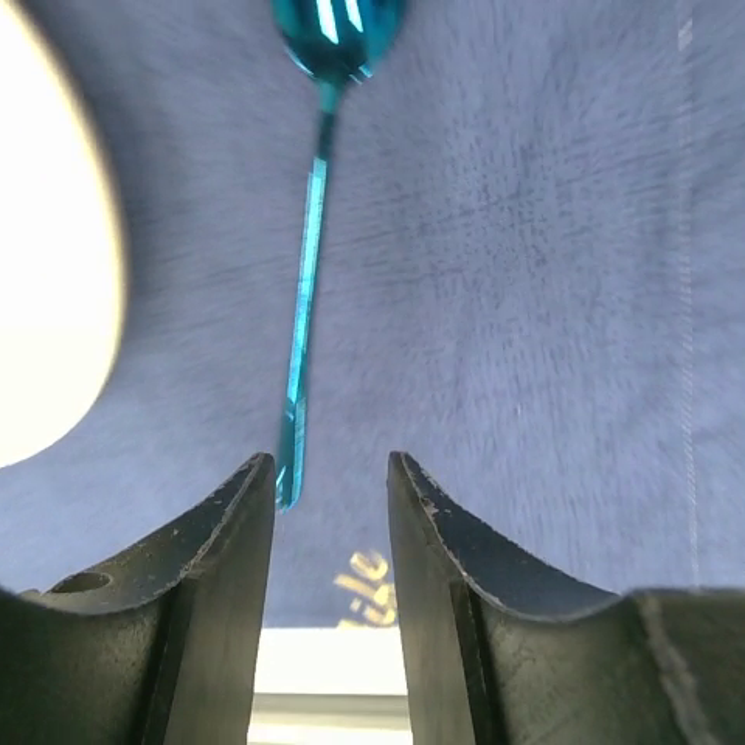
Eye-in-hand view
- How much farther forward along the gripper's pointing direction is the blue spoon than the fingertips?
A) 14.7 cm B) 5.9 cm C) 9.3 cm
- C) 9.3 cm
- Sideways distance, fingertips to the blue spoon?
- 0.2 cm to the right
